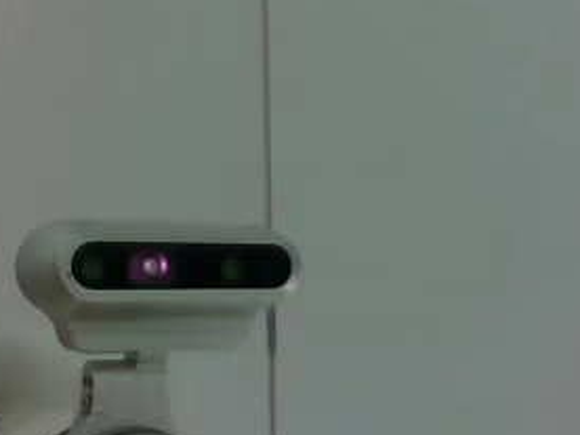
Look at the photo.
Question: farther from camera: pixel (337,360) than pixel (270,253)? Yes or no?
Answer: yes

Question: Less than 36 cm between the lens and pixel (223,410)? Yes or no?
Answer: no

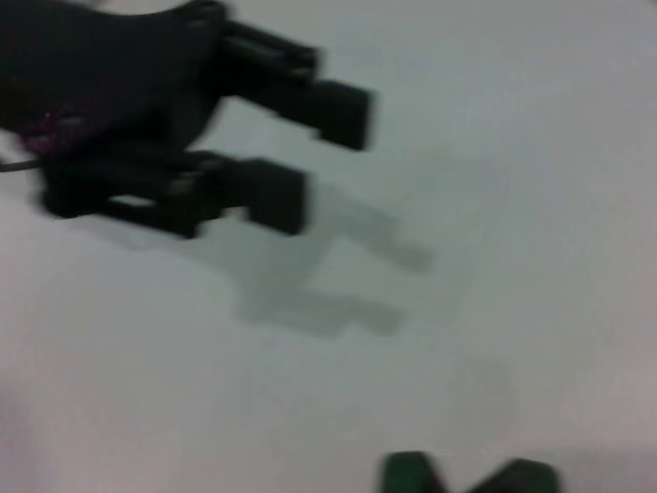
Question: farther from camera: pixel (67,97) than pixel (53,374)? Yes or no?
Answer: no

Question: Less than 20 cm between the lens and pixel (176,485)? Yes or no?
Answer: no

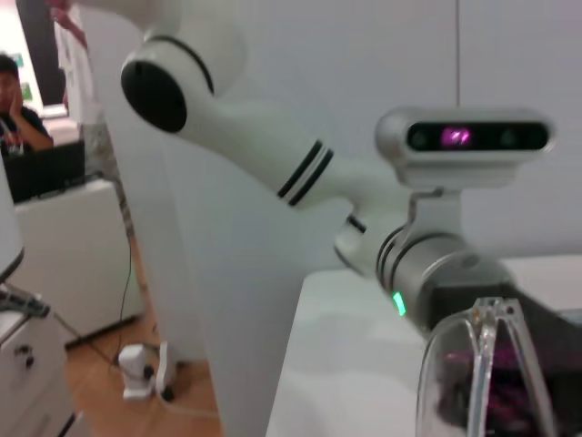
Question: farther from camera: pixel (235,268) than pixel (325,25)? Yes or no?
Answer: yes

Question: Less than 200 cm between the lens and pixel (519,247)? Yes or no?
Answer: yes

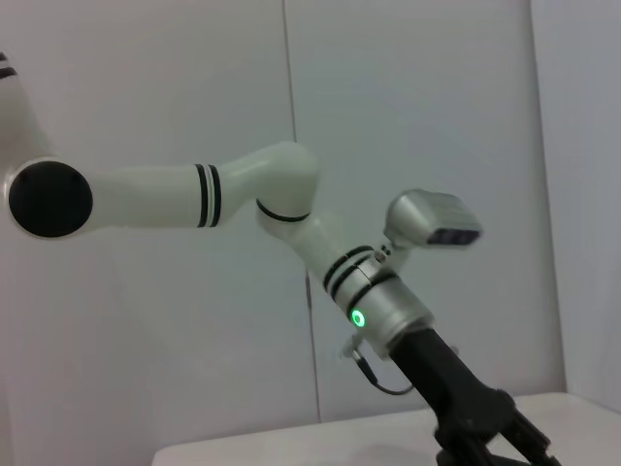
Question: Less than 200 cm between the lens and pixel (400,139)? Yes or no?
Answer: yes

